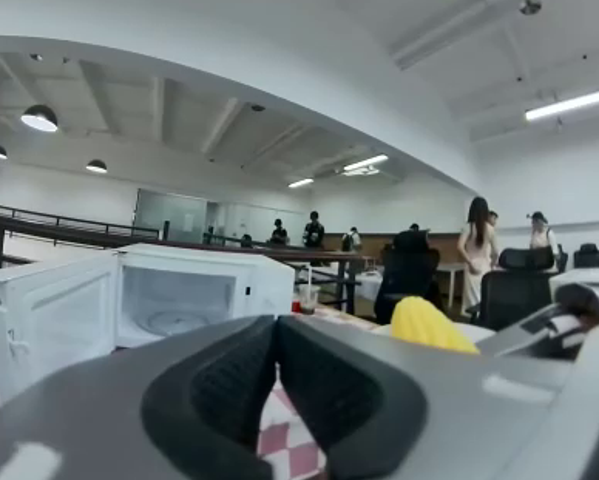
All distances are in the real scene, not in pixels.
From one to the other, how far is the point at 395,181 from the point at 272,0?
431.7cm

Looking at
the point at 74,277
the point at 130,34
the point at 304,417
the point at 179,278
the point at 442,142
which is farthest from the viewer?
the point at 442,142

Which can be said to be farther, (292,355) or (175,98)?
(175,98)

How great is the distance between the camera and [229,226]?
4797mm

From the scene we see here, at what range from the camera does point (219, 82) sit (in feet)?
4.449

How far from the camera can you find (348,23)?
6.485ft

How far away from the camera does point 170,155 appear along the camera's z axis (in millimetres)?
4401

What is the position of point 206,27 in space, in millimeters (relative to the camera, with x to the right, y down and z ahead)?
(-651, -1549, 1189)

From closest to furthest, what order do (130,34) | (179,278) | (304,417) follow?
(304,417) → (179,278) → (130,34)

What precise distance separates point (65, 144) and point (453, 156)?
735.1cm

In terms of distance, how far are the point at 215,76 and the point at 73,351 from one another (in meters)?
1.677

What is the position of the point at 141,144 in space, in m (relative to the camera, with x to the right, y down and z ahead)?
(-3.392, -1.991, 4.042)

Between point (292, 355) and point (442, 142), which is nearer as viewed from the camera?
point (292, 355)

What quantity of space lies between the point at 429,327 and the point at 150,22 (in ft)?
6.721

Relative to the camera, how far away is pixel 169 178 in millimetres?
4436

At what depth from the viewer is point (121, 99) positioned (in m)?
2.961

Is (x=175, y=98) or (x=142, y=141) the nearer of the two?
(x=175, y=98)

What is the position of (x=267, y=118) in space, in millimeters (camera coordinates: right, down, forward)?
(-526, -2143, 3717)

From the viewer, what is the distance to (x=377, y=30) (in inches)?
82.51

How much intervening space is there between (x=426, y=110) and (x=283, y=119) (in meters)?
2.339

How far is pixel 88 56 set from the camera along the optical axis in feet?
2.870

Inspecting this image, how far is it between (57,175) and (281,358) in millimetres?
5934

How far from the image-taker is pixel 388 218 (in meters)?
4.929
